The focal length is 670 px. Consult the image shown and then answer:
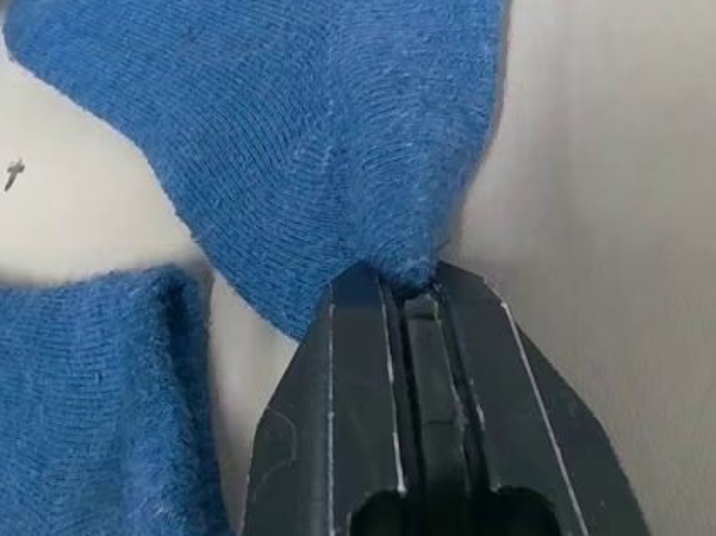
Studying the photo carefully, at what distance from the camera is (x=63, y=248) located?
0.461 feet

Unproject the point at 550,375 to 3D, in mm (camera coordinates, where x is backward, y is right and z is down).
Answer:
(-71, 20, 11)

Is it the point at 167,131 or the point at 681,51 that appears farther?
the point at 167,131

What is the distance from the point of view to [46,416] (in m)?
0.112

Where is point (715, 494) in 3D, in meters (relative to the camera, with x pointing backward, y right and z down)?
(-0.077, 0.040, 0.025)

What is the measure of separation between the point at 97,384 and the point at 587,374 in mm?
74

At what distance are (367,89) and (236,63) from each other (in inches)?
1.16

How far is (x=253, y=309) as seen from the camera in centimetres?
10.3

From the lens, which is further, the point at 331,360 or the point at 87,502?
the point at 87,502

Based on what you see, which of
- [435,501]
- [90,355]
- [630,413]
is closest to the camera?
[435,501]

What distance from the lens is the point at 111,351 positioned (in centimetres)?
10.7

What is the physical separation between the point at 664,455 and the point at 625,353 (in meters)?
0.012

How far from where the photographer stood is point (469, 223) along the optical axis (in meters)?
0.094

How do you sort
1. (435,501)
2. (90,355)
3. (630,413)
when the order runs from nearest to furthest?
1. (435,501)
2. (630,413)
3. (90,355)

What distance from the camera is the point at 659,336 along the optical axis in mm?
84

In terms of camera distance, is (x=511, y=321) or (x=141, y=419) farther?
(x=141, y=419)

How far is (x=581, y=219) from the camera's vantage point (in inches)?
3.57

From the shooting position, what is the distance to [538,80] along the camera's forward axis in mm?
97

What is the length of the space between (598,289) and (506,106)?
0.098ft

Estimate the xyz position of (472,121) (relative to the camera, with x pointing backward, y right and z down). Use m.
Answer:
(-0.095, 0.016, -0.021)

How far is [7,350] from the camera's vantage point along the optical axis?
0.396 ft

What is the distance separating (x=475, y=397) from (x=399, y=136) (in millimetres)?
42
